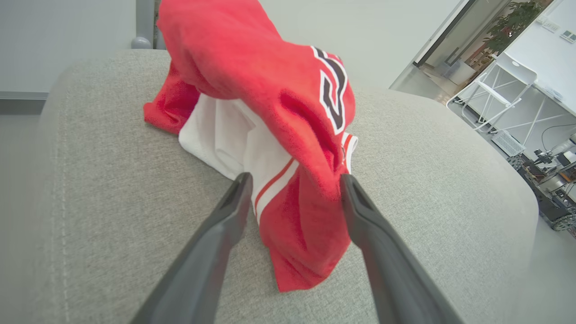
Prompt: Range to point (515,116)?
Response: 90.8 in

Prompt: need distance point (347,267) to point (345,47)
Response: 31.6 in

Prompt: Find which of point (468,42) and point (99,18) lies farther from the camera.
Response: point (468,42)

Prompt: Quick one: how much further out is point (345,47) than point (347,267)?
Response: 23.4 in

